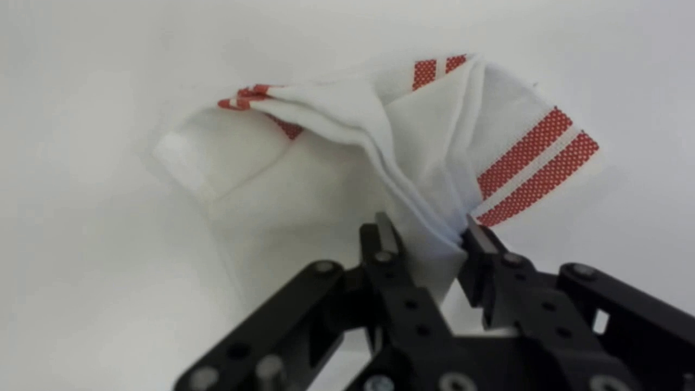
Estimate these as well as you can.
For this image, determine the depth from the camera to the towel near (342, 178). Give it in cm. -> approx. 17.8cm
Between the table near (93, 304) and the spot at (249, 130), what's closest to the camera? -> the spot at (249, 130)
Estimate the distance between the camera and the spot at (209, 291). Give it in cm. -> approx. 24.7cm
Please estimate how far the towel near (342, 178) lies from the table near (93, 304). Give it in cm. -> approx. 21.6cm
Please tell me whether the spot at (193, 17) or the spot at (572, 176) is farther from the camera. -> the spot at (193, 17)
